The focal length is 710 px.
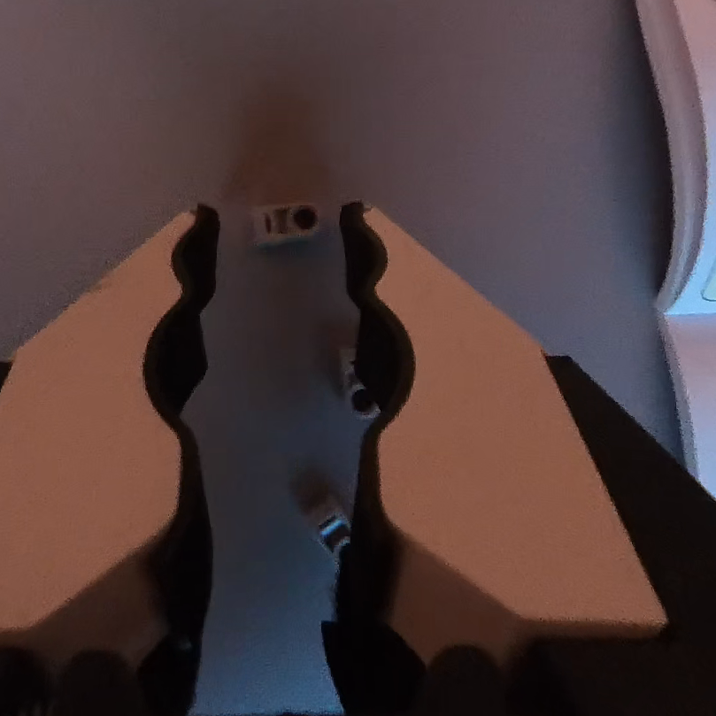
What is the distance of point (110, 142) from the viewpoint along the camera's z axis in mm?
151

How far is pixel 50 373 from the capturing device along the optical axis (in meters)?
0.090

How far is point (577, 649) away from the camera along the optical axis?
0.067 metres

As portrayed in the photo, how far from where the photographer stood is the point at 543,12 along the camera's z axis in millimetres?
165

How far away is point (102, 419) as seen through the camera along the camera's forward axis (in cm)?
8.4

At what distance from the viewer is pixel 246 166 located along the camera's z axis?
0.156 metres
